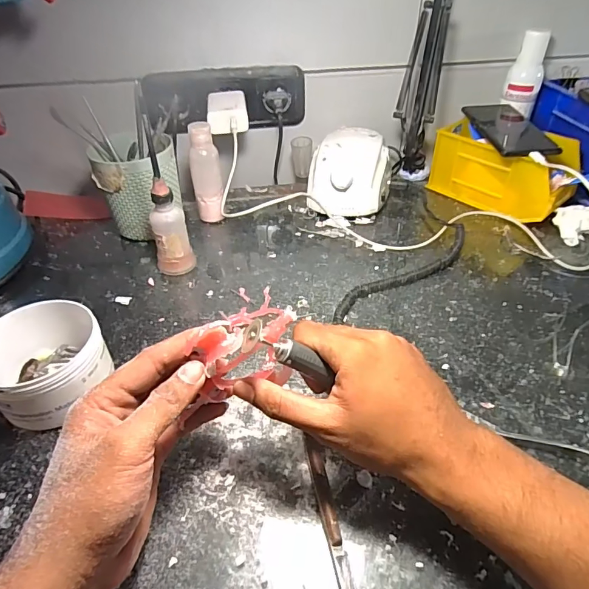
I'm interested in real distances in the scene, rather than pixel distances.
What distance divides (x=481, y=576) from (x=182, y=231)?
15.90 inches

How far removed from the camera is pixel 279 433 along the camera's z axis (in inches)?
13.46

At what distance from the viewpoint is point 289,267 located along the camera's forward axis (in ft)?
1.673

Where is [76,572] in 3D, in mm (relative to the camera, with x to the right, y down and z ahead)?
(-104, 132, 204)

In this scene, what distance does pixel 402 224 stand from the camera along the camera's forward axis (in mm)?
574

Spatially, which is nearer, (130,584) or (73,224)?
(130,584)

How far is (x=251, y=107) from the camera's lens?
2.016 feet

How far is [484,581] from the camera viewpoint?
0.865 feet

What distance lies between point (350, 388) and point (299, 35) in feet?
1.667

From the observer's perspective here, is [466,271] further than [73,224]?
No

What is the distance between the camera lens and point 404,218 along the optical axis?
0.585 m

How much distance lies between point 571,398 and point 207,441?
0.306m

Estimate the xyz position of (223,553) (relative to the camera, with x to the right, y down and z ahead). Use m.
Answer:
(-0.046, 0.167, 0.278)

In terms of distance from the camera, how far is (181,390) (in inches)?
10.17

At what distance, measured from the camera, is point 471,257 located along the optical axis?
514 mm

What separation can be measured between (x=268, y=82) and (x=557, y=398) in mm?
522

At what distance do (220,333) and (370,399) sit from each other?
0.324 ft

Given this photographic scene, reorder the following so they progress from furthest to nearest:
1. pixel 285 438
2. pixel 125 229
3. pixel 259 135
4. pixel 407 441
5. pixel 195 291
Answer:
1. pixel 259 135
2. pixel 125 229
3. pixel 195 291
4. pixel 285 438
5. pixel 407 441

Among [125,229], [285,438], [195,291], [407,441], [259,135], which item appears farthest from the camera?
[259,135]

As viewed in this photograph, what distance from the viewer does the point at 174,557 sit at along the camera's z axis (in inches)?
10.86

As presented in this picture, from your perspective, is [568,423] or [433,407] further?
[568,423]

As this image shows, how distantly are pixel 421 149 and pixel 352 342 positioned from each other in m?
0.492

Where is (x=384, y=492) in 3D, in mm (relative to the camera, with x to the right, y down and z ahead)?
(63, 141, 305)
